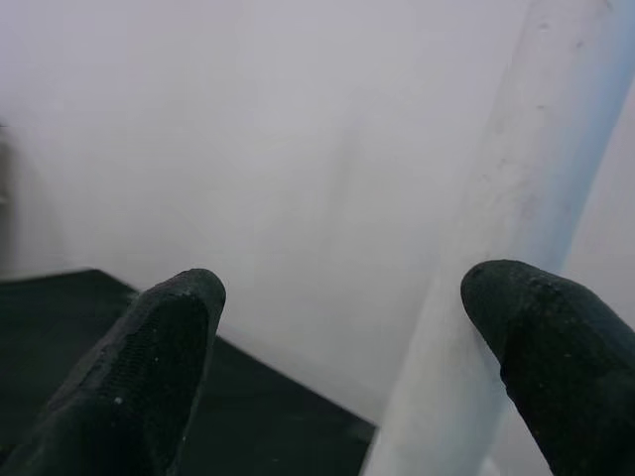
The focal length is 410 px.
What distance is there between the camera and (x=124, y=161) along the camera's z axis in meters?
0.78

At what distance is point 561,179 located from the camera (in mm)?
99

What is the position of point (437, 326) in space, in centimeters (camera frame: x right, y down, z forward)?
(3.1, 2.4, 10.9)

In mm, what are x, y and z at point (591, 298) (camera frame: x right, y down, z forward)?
(49, 11, 72)

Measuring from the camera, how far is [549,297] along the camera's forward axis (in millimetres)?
74

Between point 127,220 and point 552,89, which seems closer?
point 552,89

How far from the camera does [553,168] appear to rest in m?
0.10

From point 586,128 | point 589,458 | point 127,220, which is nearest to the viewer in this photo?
point 589,458

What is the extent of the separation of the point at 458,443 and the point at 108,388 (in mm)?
86

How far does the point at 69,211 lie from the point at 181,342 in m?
0.90

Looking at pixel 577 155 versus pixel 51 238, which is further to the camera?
pixel 51 238

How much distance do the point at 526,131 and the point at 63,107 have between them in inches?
36.93

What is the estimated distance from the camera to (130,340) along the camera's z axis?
0.07m

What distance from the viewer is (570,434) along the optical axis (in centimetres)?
6.6

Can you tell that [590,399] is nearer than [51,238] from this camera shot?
Yes

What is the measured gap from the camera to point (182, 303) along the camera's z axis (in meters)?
0.08

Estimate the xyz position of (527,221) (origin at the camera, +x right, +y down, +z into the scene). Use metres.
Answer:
(0.051, -0.004, 0.100)

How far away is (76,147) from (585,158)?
2.991 feet

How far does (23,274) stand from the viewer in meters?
0.91

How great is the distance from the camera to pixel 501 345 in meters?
0.08

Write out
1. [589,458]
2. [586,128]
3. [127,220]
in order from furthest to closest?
[127,220]
[586,128]
[589,458]

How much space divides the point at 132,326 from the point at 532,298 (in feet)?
0.24

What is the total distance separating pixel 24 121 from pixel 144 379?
3.340 ft
